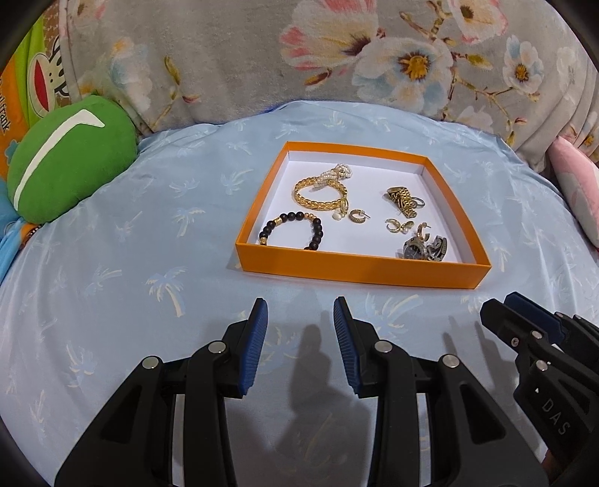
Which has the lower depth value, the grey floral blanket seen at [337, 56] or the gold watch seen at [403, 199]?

gold watch

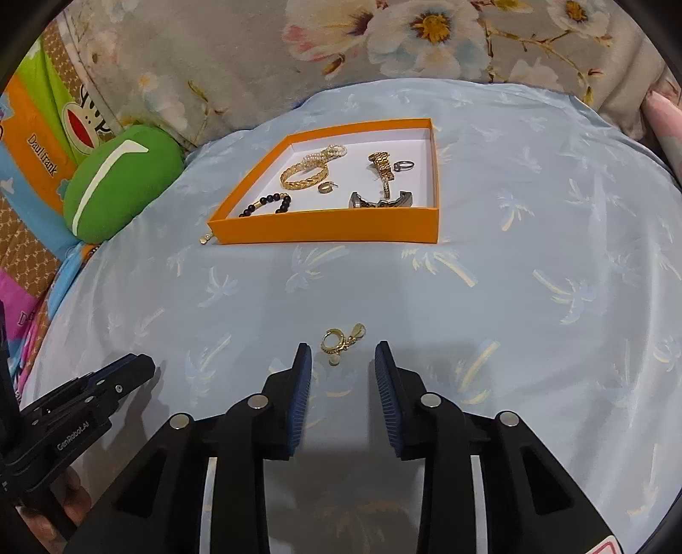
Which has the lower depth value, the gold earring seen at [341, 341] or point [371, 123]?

gold earring seen at [341, 341]

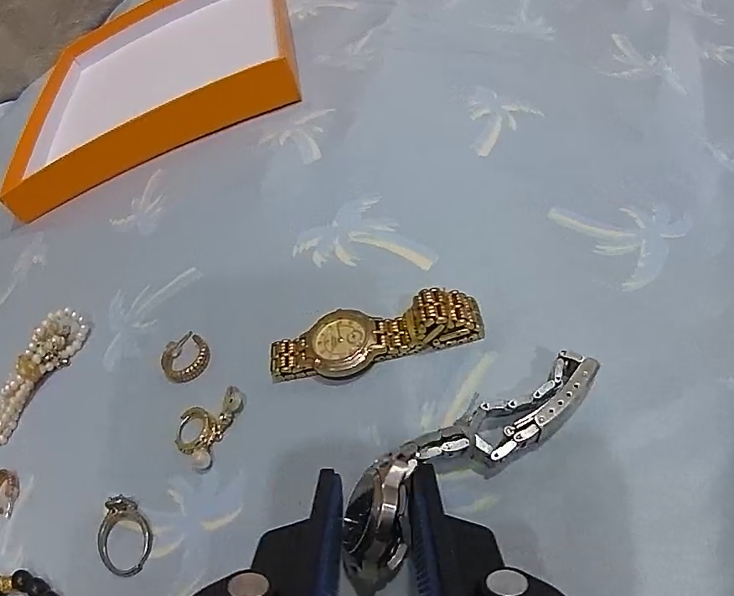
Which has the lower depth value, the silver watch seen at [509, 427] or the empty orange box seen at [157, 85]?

silver watch

